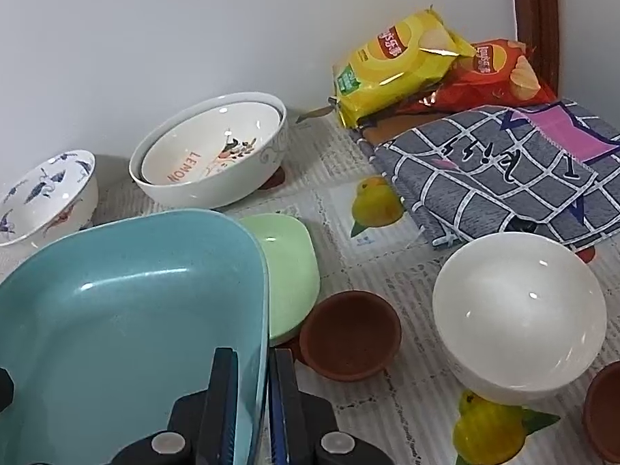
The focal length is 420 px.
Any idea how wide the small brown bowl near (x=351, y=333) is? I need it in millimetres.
Something like 72 millimetres.

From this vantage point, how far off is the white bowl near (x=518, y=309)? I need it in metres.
Around 0.269 metres.

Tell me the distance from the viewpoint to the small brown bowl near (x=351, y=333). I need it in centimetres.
It's roughly 30.1 centimetres from the lens.

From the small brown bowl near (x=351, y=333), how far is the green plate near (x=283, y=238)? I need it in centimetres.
About 12.7 centimetres.

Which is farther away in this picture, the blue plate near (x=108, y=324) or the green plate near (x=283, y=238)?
Farther: the green plate

